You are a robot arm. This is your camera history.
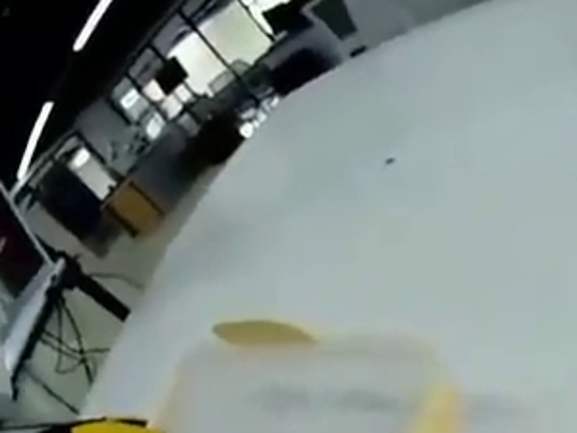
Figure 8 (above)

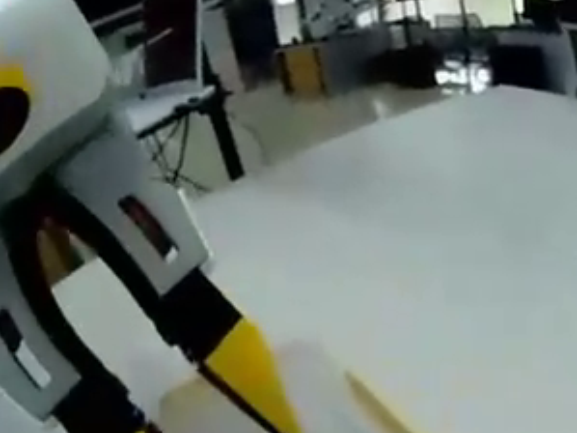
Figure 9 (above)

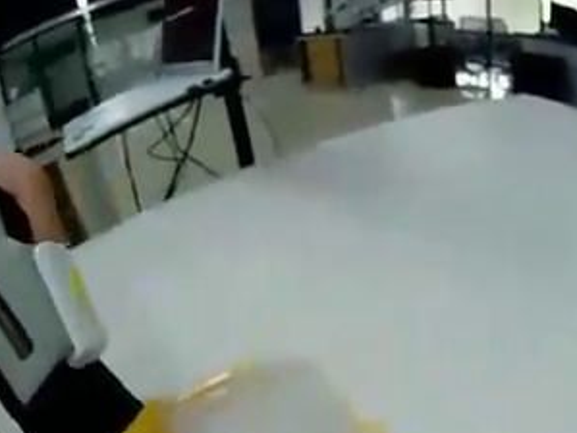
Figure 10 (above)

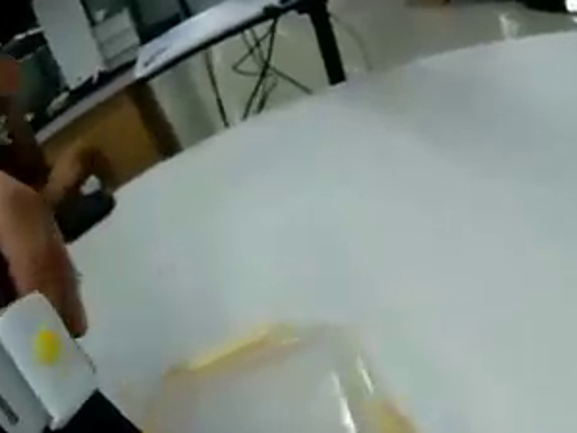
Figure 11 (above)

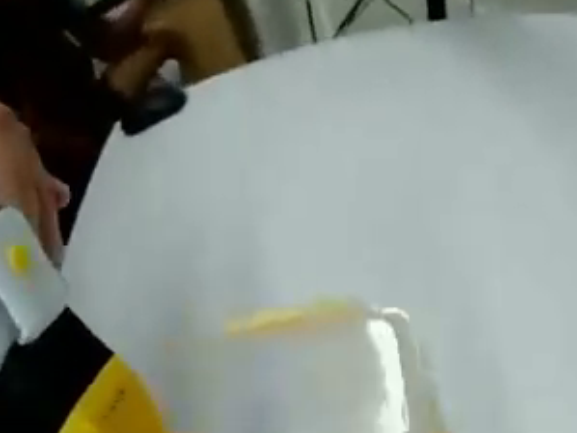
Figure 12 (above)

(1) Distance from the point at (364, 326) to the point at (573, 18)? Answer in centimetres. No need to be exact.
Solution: 57
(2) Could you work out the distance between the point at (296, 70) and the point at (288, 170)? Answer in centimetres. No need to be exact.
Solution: 20
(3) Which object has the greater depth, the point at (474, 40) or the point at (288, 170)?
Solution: point at (474, 40)
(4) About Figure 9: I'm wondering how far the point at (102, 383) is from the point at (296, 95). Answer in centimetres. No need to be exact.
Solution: 541
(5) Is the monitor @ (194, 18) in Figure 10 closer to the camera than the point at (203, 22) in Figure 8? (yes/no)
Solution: Yes
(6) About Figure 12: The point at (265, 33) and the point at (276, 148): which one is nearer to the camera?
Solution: point at (276, 148)
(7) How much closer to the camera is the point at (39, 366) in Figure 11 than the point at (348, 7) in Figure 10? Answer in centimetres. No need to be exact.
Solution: 490
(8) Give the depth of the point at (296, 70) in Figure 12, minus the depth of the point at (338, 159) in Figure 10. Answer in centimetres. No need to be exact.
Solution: -10
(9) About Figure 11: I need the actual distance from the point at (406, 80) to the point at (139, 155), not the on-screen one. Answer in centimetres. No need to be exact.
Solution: 145
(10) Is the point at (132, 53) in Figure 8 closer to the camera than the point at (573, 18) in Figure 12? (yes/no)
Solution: No
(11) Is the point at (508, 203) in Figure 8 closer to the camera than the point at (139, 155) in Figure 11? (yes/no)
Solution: Yes
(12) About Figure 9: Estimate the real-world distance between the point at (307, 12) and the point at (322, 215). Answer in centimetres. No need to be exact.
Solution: 543
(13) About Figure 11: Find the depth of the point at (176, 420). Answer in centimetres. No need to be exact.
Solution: 23
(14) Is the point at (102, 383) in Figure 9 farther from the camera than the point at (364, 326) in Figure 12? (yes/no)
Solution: No
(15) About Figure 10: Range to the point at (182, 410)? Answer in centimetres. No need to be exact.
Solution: 25
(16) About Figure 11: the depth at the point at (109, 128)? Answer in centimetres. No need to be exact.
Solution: 163
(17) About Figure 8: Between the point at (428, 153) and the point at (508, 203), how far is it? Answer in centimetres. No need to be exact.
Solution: 13
